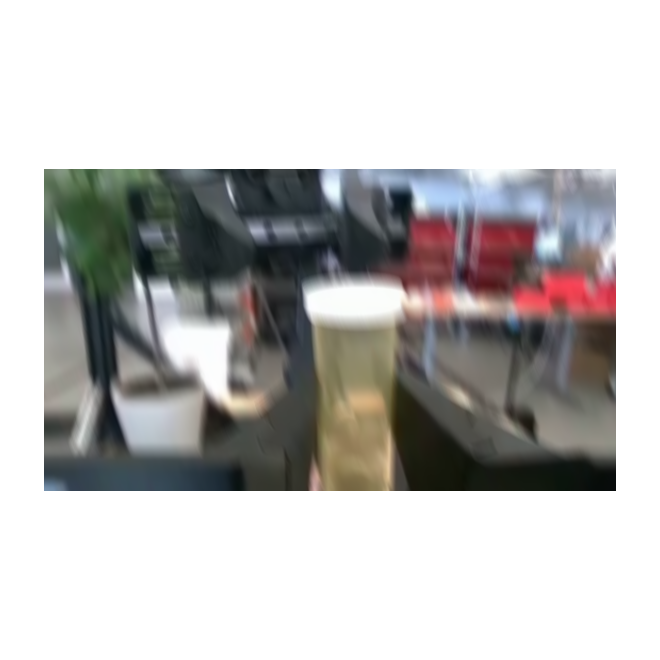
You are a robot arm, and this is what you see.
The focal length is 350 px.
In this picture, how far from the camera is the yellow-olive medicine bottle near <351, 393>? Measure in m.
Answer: About 0.09 m.
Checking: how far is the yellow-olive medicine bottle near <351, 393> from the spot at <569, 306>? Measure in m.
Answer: Roughly 3.06 m.
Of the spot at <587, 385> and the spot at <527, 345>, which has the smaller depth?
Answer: The spot at <587, 385>, by the look of it.
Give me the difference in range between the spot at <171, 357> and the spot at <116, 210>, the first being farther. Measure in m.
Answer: The spot at <171, 357> is 1.87 m farther back.
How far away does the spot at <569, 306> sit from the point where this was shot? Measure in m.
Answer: That's 2.58 m.
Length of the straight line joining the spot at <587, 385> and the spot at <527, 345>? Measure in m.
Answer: approx 0.82 m
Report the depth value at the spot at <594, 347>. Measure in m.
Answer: Around 3.07 m.
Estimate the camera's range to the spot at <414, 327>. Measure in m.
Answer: Roughly 4.73 m from the viewpoint.
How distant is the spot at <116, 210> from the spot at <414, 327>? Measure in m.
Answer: It's about 4.56 m.
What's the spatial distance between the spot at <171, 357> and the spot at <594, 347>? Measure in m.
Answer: I get 3.46 m.
